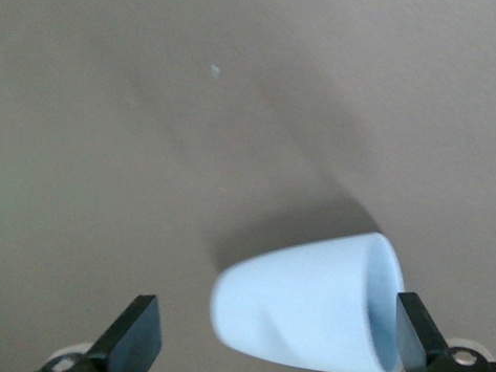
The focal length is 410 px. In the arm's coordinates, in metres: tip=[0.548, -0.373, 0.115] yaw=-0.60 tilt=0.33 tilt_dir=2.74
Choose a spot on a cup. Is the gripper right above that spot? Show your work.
Cup: pixel (307, 306)
Going straight down, the gripper lands at: (324, 260)
Gap right in the image ≈ -0.006 m
Gap up in the image ≈ -0.021 m
Image right, in the arm's axes = (cos(yaw), sin(yaw)) = (cos(-0.60), sin(-0.60)) = (0.825, -0.565)
Image up, in the arm's axes = (-sin(yaw), cos(yaw)) = (0.565, 0.825)
Move = gap right × image right + gap up × image up = -0.006 × (0.825, -0.565) + (-0.021) × (0.565, 0.825) = (-0.017, -0.014) m
Target = tip + move = (0.548, -0.373) + (-0.017, -0.014) = (0.531, -0.387) m
Length of the move = √((-0.017)² + (-0.014)²) = 0.022 m
Lined up (within 0.02 m)? 0.022 ≥ 0.02, so no
